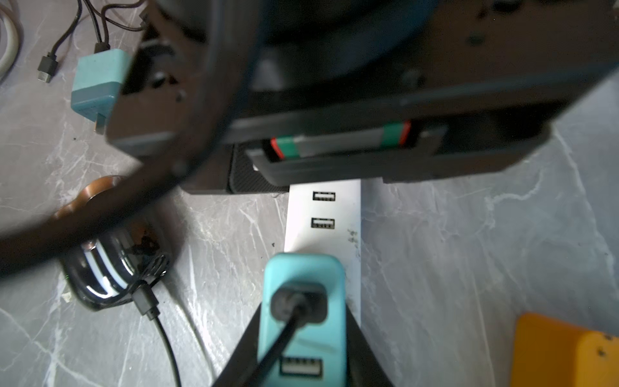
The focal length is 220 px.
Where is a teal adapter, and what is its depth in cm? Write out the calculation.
Pixel: (102, 67)
Opposite edges: (83, 116), (108, 50)
Span in the image = √((108 − 83)² + (116 − 50)²) = 71 px
Actual span ≈ 5.2 cm
Distance = focal length × actual span ÷ span in the image = 220 × 5.2 ÷ 71 = 16.1 cm
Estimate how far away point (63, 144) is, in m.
0.186
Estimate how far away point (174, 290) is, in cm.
14.2
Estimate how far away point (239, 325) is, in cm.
13.2
